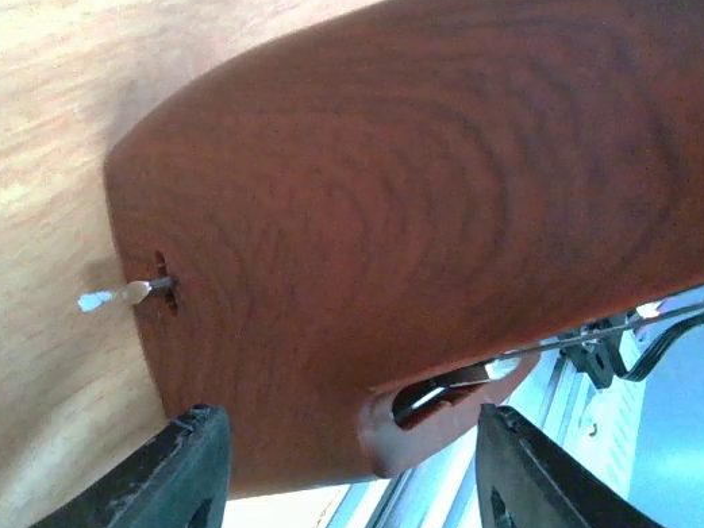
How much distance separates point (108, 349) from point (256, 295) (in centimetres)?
5.2

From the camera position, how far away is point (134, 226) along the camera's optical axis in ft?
0.45

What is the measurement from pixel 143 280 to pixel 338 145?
67 mm

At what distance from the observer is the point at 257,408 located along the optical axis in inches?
4.55

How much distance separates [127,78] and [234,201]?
0.08 meters

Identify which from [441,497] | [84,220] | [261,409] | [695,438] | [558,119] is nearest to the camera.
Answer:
[558,119]

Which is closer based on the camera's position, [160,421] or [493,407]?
[493,407]

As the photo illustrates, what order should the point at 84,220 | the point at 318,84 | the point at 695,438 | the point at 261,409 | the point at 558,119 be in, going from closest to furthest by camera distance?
the point at 558,119 → the point at 318,84 → the point at 261,409 → the point at 84,220 → the point at 695,438

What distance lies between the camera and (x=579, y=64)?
0.225 feet

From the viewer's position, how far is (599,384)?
303mm

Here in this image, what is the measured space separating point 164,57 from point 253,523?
0.477 feet

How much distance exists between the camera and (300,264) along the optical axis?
10.1 cm

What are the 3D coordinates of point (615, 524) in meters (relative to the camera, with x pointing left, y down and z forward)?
(-0.028, 0.027, 0.056)

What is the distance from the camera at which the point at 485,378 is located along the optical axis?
4.64 inches

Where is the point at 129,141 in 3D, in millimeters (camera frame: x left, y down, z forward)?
(58, -32, 137)

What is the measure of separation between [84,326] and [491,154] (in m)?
0.11

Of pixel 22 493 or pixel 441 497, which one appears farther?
pixel 441 497

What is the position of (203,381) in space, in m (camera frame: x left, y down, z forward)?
(0.035, 0.028, 0.127)

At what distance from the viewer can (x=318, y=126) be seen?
0.310 ft

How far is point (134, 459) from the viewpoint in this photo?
0.233ft

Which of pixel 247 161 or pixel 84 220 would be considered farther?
pixel 84 220

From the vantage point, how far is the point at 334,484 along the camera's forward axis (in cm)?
10.9

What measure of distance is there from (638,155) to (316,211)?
0.173 feet
